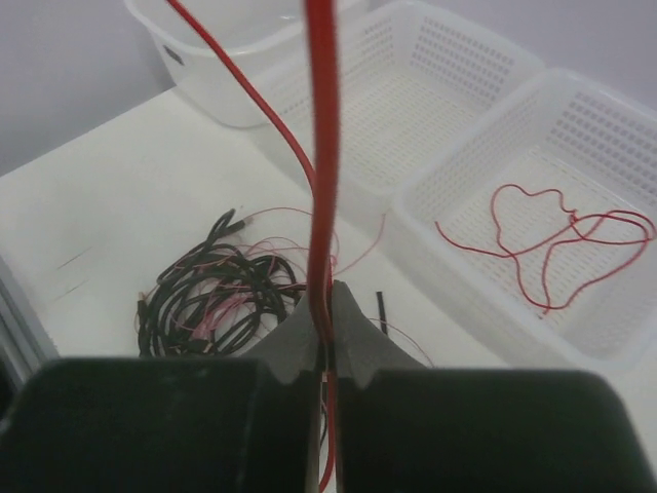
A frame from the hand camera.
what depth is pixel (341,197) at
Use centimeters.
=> 51.6 cm or so.
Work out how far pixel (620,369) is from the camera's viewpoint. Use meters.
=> Its depth is about 0.326 m.
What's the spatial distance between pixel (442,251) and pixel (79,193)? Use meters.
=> It's about 0.500 m.
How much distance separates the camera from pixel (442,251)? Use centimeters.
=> About 38.0 cm.
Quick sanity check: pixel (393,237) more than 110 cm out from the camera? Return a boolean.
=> False
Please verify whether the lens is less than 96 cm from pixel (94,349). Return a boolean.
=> True
